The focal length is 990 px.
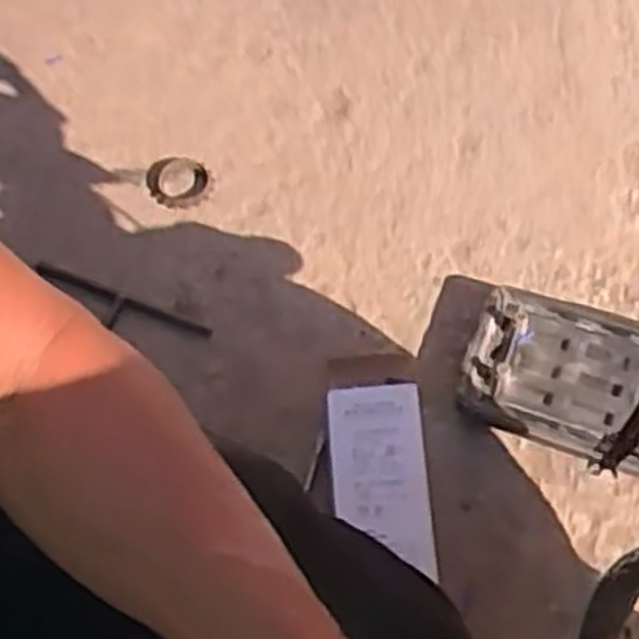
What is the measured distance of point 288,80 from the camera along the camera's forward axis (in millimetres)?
1145

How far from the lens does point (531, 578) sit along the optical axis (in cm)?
86.1

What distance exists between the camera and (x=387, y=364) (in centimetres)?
95.2

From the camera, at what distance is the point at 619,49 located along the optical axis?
1.15 metres

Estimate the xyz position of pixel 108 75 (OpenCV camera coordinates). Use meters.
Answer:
(-0.245, -0.283, 1.165)

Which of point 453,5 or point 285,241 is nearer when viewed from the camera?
point 285,241

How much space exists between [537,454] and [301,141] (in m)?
0.44

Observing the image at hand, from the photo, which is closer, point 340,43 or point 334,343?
point 334,343

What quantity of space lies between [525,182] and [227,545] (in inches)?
31.20

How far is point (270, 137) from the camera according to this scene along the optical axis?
1110mm

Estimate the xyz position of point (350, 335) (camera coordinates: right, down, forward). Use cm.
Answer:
(3.0, 1.6, 98.1)

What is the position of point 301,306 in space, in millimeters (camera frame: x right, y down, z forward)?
(-18, -13, 1002)

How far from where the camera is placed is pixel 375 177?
106.9 cm

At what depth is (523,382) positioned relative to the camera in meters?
0.92

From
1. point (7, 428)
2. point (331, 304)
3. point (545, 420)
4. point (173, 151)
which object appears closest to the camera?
point (7, 428)

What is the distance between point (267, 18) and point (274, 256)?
0.33m

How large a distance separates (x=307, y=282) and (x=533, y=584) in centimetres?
37.2

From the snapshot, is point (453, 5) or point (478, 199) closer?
point (478, 199)

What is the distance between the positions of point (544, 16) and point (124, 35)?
500 millimetres

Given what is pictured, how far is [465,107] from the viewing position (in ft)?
3.63

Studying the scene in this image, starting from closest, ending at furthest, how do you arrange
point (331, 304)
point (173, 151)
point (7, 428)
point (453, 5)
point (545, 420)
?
1. point (7, 428)
2. point (545, 420)
3. point (331, 304)
4. point (173, 151)
5. point (453, 5)

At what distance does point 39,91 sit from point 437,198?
0.47 meters

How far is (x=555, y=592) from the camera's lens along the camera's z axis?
2.790 feet
